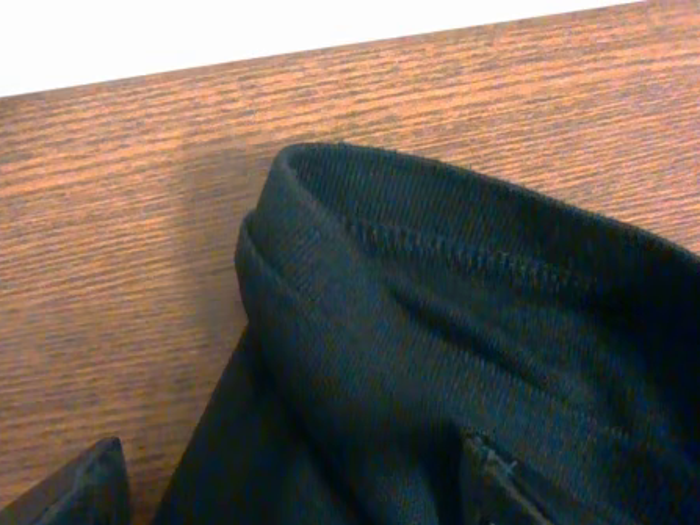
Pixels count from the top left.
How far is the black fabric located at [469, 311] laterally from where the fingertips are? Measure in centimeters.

3.7 centimeters right

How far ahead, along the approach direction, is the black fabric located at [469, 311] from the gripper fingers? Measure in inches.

0.9 inches

